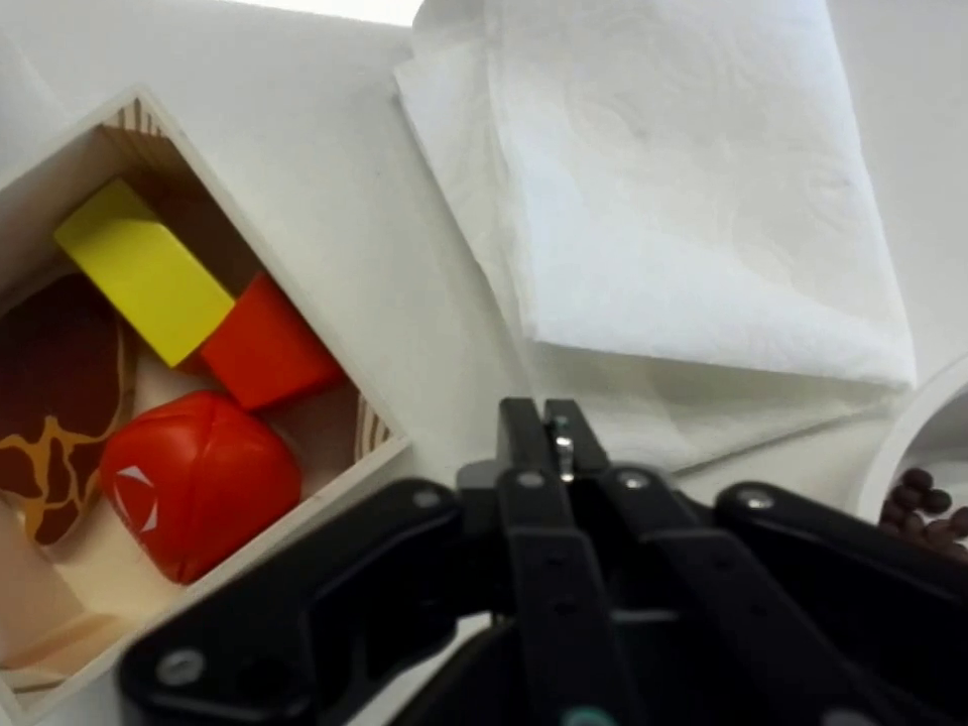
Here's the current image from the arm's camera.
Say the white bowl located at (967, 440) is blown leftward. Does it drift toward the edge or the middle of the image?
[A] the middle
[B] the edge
A
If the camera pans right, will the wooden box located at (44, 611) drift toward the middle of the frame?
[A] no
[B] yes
A
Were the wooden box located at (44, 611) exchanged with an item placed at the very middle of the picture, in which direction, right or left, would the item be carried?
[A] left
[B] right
A
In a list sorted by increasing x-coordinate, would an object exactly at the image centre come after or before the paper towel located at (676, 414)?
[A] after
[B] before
B
